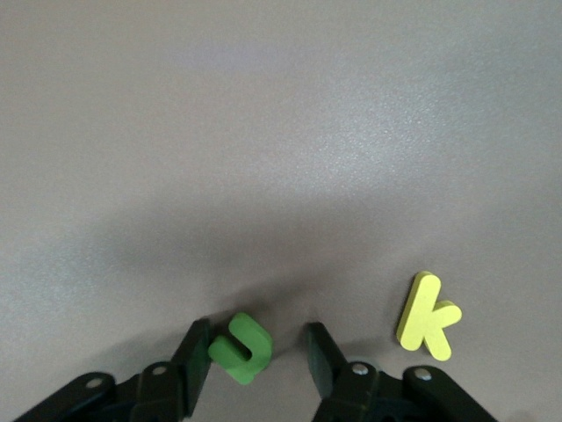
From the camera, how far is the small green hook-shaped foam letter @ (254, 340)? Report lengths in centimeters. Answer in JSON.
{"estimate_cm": 14.6}
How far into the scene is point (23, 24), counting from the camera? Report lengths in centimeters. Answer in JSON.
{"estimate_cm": 15.3}
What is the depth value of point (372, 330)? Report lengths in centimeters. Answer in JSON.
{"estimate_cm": 15.1}
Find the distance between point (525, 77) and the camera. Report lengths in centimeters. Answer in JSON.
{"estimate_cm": 14.2}
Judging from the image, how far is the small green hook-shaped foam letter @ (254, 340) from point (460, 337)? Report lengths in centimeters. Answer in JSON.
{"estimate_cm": 9.1}
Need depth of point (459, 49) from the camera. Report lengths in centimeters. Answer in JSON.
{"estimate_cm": 14.3}
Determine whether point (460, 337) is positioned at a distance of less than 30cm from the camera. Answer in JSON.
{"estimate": true}
